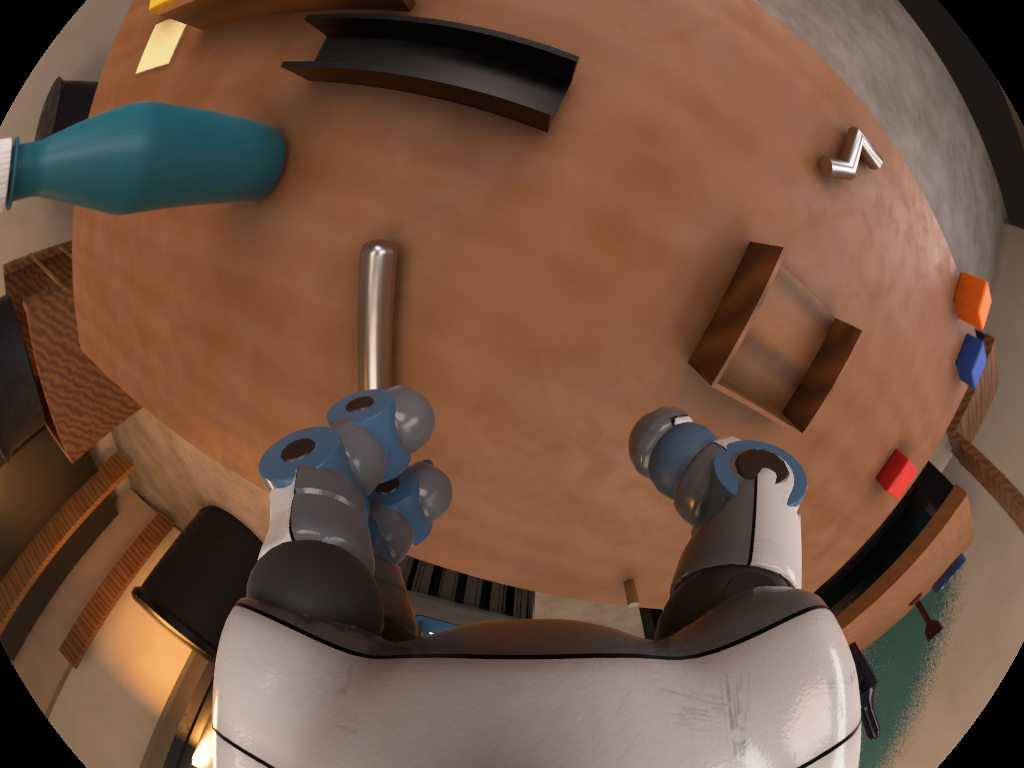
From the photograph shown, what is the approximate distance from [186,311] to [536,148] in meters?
0.307

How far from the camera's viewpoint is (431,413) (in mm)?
103

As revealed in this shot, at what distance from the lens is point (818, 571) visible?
0.332 meters

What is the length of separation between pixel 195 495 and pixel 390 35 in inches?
110.79

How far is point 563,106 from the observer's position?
143 mm

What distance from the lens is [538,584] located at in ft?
1.028

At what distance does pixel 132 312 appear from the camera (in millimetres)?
201

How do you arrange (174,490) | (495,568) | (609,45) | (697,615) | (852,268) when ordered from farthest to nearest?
(174,490)
(495,568)
(852,268)
(609,45)
(697,615)

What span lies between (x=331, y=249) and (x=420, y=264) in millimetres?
61

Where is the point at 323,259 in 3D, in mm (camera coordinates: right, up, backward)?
(-118, 78, -185)

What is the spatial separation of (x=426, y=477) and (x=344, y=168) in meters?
0.181

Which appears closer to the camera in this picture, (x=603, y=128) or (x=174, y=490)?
(x=603, y=128)

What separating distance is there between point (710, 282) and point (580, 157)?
0.348ft

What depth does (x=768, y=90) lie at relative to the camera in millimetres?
118

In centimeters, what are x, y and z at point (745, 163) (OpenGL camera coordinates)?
(14.1, 13.4, -14.5)

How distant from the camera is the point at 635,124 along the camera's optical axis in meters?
0.144

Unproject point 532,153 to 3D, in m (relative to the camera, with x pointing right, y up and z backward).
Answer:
(0.011, 0.124, -0.157)

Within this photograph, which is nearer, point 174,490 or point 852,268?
point 852,268

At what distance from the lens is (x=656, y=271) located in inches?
7.12

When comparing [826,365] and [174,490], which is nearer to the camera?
[826,365]

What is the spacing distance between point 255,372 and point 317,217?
135 mm

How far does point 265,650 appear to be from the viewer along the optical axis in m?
0.026

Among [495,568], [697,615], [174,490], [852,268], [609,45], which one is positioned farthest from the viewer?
[174,490]
